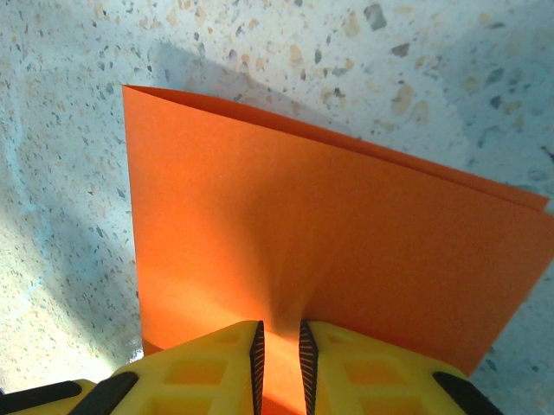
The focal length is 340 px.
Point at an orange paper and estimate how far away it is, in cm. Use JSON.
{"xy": [275, 220], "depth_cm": 8.1}
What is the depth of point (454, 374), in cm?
6.0
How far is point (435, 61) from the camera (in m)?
0.058
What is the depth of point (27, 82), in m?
0.131
